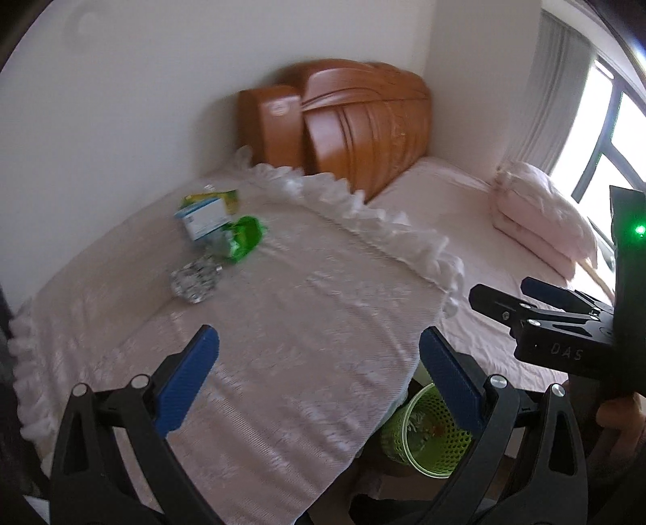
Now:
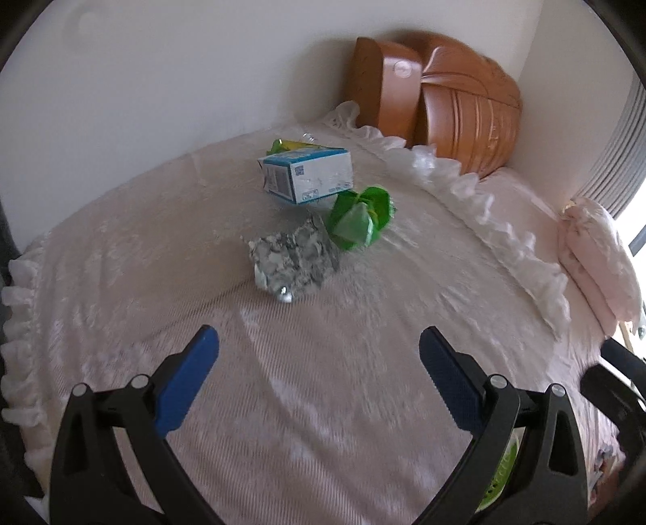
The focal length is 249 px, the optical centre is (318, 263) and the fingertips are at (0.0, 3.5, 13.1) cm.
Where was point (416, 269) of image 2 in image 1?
[286, 265]
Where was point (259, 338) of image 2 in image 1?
[184, 328]
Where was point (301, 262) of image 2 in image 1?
[205, 278]
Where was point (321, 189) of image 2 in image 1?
[208, 227]
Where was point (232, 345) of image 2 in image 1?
[169, 337]
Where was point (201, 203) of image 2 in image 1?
[141, 253]
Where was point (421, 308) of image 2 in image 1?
[290, 291]
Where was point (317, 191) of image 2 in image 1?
[205, 229]
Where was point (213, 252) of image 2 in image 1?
[152, 283]
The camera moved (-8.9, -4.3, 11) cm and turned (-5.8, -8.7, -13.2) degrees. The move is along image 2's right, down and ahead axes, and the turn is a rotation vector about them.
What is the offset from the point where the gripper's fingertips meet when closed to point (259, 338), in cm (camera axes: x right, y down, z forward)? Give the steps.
In image 1: (184, 328)
Lens distortion: noticeable, but triangulation still works here
Corrected for the turn = (184, 328) rotated by (5.8, 8.7, 13.2) degrees = (223, 273)
Parallax in y = 273 - 338 = -65 px
Pixels from centre = 273 - 263 = 10 px
Depth = (focal length * move down - pixels from centre * move ahead) / parallax = (249 * (-4.3) - 10 * 11) / (-65) = (-1070.7 - 110) / (-65) = -1180.7 / (-65) = 18.2 cm
Right of the camera ~ -4.5 cm
Down from the camera ~ 5.8 cm
From the fingertips = (right, down, depth) - fingertips = (-4.5, 5.8, 18.2) - (0.0, 3.5, 13.1) = (-4.5, 2.3, 5.1) cm
Between the fingers? no
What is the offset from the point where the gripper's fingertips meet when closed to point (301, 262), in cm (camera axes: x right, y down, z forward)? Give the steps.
In image 1: (205, 278)
Lens distortion: too large to triangulate
Estimated depth ~ 23.5 cm
Right of the camera = (x - centre x) * depth / focal length = (301 - 318) * 23.5 / 249 = -1.6 cm
Down from the camera = (y - centre y) * depth / focal length = (262 - 263) * 23.5 / 249 = -0.1 cm
From the fingertips = (right, down, depth) - fingertips = (-1.6, -0.1, 23.5) - (0.0, 3.5, 13.1) = (-1.6, -3.6, 10.4) cm
Between the fingers? no
